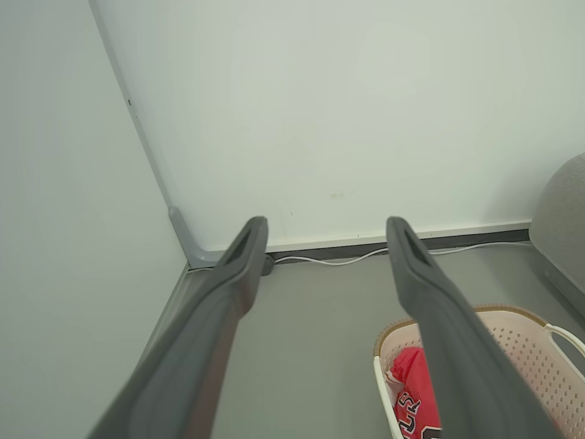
Input: Estimate how far from the lens the surface at (296, 17) is.
Output: 19.9 inches.
Input: Estimate how far from the lens the surface at (60, 320) is.
Output: 15.3 inches.
Input: Estimate how far from the lens the surface at (411, 170) is.
Output: 25.9 inches.
Input: Estimate how far from the lens the surface at (393, 392) is.
Output: 16.6 inches.
Input: Estimate how far from the lens the surface at (28, 353) is.
Output: 13.5 inches.
Input: Estimate how far from the lens the surface at (23, 350) is.
Output: 13.3 inches.
Input: Could you work out the distance between the surface at (296, 17) and the surface at (23, 350)?
Output: 23.9 inches.
